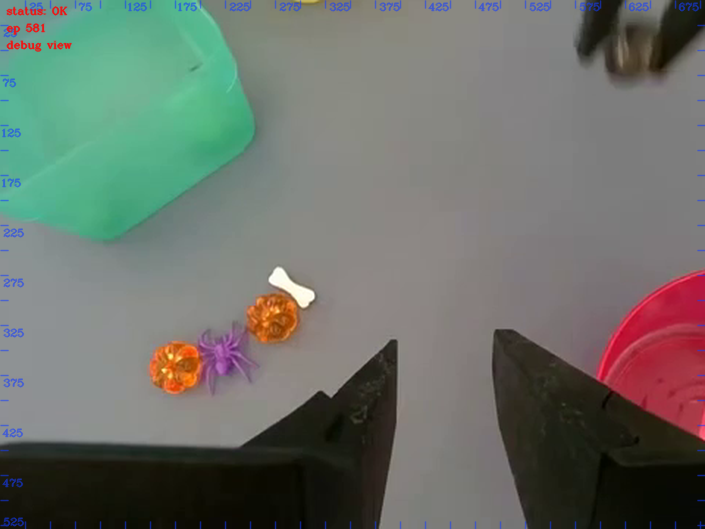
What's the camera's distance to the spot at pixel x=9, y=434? about 23.7 centimetres
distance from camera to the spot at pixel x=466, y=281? about 22.3 centimetres
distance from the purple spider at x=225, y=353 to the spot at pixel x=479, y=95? about 18.7 centimetres
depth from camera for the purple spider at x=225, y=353 about 22.7 centimetres
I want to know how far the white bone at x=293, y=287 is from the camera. about 23.5 centimetres
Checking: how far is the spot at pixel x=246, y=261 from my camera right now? about 24.6 centimetres
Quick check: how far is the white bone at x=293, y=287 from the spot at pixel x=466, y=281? about 8.4 centimetres
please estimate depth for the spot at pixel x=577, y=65 about 25.0 centimetres
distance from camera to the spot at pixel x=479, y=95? about 25.4 centimetres
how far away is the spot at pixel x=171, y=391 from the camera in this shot about 22.8 centimetres
